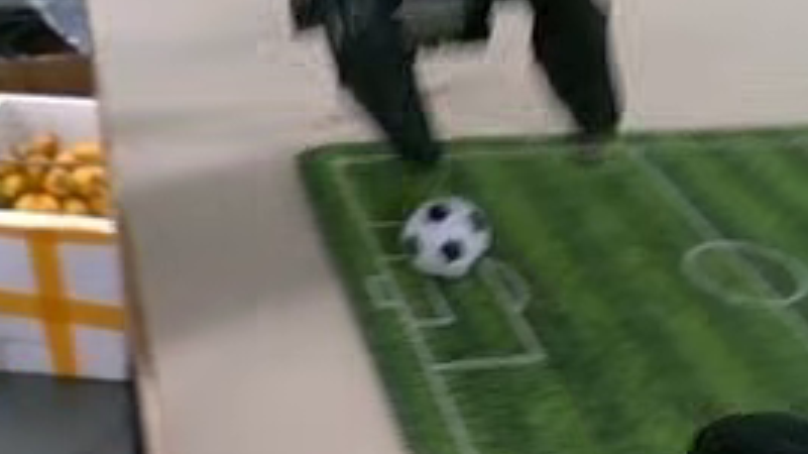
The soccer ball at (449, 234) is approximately 2.3 cm in width.
